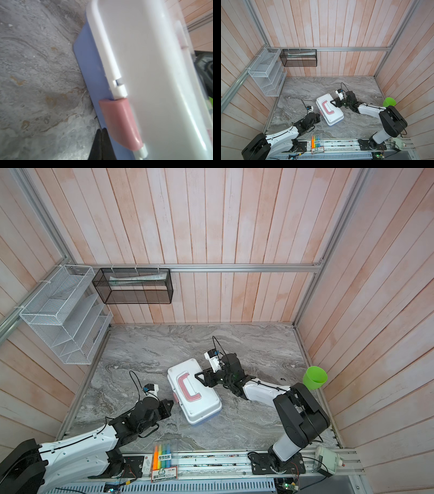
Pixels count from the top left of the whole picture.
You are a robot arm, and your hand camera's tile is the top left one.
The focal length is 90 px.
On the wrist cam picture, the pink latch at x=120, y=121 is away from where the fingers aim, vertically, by 14mm up.
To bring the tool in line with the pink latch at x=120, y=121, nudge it right.
